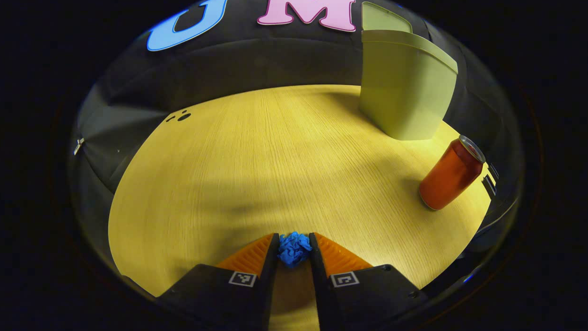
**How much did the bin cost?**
Can't tell from the photo

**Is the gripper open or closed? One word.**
Closed

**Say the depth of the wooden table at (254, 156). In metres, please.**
0.229

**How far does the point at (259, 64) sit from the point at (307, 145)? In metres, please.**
0.415

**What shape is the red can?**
A cylinder

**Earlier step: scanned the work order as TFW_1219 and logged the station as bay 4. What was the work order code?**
TFW_1219

